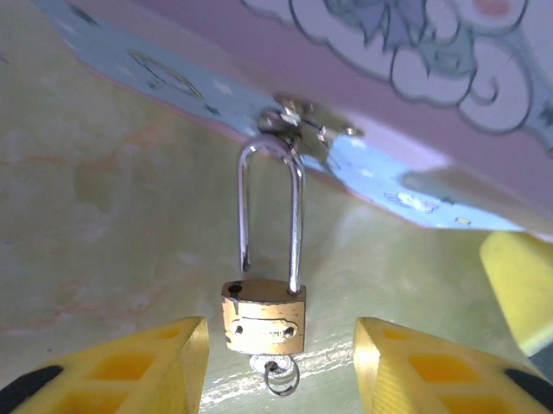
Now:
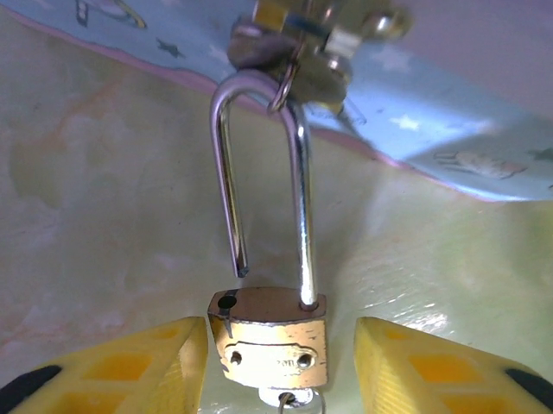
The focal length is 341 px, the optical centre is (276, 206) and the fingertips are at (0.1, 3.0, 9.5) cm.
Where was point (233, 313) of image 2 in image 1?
[240, 296]
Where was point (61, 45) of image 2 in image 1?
[120, 91]
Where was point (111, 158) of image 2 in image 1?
[151, 177]
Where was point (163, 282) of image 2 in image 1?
[183, 273]
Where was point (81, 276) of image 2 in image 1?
[121, 265]
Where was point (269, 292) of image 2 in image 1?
[265, 282]
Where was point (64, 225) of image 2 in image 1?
[111, 225]
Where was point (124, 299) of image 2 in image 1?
[153, 285]
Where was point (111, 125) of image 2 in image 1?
[153, 153]
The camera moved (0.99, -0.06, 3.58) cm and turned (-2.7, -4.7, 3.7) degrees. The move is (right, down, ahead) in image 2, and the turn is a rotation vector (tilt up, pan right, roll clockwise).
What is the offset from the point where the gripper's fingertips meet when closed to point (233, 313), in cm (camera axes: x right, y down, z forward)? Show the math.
Same point in image 1: (240, 296)
Lens distortion: small
Without the rotation = (240, 296) rotated by (2.7, 4.7, -3.7) degrees = (274, 280)
Shift in x = 274 - 233 = 41 px
Pixels from centre = 274 - 276 = -2 px
Depth = (focal length · move right - pixels from centre · move ahead) / shift = (341 · 0.99 - (-2) · 3.58) / 41 = (337.59 - (-7.16)) / 41 = 344.75 / 41 = 8.4 cm
Right of the camera = (x - centre x) · depth / focal length = (233 - 276) · 8.4 / 341 = -1.1 cm
Down from the camera = (y - centre y) · depth / focal length = (313 - 206) · 8.4 / 341 = 2.6 cm
From the fingertips = (right, down, depth) - fingertips = (-1.1, 2.6, 8.4) - (0.1, 3.0, 9.5) = (-1.2, -0.4, -1.1) cm
Between the fingers? yes
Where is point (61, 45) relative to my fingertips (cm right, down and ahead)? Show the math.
Same point in image 1: (120, 91)
Lens distortion: small
Without the rotation = (120, 91) rotated by (2.7, 4.7, -3.7) degrees = (143, 86)
Shift in x = 143 - 61 = 82 px
Pixels from centre = 143 - 276 = -133 px
Depth = (focal length · move right - pixels from centre · move ahead) / shift = (341 · 0.99 - (-133) · 3.58) / 82 = (337.59 - (-476.14)) / 82 = 813.73 / 82 = 9.9 cm
Right of the camera = (x - centre x) · depth / focal length = (61 - 276) · 9.9 / 341 = -6.2 cm
Down from the camera = (y - centre y) · depth / focal length = (45 - 206) · 9.9 / 341 = -4.7 cm
From the fingertips = (right, down, depth) - fingertips = (-6.2, -4.7, 9.9) - (0.1, 3.0, 9.5) = (-6.3, -7.7, 0.4) cm
Between the fingers? no
